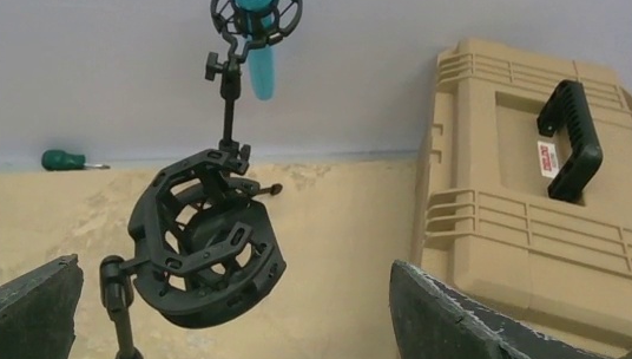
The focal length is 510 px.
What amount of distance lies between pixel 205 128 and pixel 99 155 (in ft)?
0.550

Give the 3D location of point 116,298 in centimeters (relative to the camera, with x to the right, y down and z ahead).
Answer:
(-11.8, 7.0, 28.7)

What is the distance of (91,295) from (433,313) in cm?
55.7

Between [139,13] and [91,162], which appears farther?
[91,162]

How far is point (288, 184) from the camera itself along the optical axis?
76.1 centimetres

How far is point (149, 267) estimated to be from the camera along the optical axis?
0.288 m

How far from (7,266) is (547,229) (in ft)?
1.953

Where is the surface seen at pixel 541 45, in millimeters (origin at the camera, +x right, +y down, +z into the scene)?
(326, -195, 776)

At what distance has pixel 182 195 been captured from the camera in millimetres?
332

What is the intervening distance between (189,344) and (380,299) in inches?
9.59

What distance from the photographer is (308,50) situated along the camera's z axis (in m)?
0.690

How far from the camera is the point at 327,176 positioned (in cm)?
78.6

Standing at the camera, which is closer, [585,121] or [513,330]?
[513,330]

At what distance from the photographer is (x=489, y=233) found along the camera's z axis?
1.508 ft

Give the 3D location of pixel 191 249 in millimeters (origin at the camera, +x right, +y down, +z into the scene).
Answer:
(-81, 46, 322)

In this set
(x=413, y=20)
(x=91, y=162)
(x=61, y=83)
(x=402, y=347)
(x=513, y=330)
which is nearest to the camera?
(x=513, y=330)

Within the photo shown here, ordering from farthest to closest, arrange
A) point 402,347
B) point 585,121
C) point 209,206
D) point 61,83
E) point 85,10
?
1. point 61,83
2. point 85,10
3. point 585,121
4. point 209,206
5. point 402,347

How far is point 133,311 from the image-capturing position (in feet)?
1.881

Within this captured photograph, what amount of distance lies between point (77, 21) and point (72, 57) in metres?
0.051

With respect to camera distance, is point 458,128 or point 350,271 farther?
point 350,271

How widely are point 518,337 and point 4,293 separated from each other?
103 millimetres

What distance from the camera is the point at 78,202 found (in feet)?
2.187

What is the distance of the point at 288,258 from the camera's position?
2.191 feet
